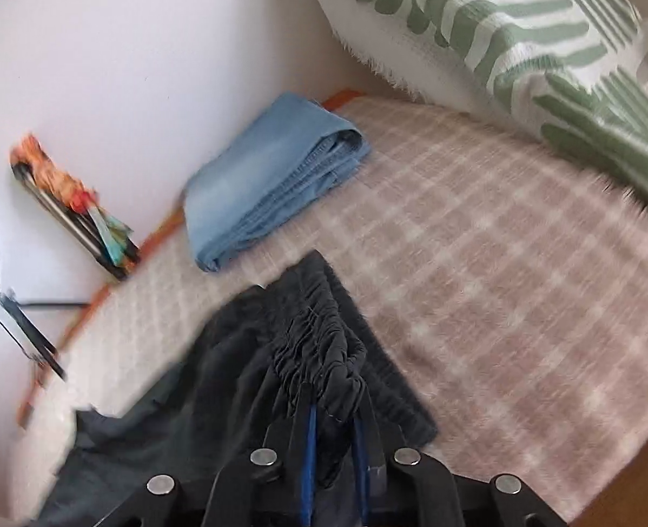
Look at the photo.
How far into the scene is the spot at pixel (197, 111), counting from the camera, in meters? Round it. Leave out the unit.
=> 0.49
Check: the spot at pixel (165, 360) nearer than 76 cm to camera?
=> Yes.
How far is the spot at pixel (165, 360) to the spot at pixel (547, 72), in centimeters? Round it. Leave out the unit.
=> 51
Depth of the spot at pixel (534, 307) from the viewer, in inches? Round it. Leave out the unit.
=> 8
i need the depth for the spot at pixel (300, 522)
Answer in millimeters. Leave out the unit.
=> 55
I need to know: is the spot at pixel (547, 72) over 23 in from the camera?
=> No.
